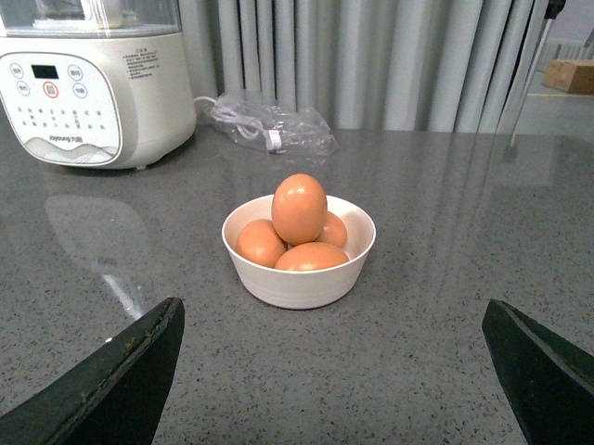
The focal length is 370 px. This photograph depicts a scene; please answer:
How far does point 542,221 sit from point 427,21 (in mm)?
391

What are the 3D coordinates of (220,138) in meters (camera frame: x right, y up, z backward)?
(-0.131, 0.150, -0.626)

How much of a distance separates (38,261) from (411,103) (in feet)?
2.00

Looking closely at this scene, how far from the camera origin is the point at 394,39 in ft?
2.06

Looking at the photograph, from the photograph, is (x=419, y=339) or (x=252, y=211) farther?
(x=252, y=211)

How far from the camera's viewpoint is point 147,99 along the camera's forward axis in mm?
454

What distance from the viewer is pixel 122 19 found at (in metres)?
0.44

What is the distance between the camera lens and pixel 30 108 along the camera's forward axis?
43.7cm

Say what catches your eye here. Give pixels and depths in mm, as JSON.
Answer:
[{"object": "egg", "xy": [299, 209], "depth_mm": 266}, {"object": "white bowl", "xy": [297, 283], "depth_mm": 246}]

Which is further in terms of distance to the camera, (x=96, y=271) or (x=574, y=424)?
(x=96, y=271)

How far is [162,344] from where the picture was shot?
0.09 m

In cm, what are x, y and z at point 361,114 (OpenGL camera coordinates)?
(12.0, 21.3, -69.6)

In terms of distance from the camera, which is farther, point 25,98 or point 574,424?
point 25,98

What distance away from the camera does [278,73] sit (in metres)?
0.65

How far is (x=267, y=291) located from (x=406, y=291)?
4.44 inches

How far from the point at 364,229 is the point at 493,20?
0.50 meters

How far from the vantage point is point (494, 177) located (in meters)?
0.50

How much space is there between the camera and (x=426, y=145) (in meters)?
0.61
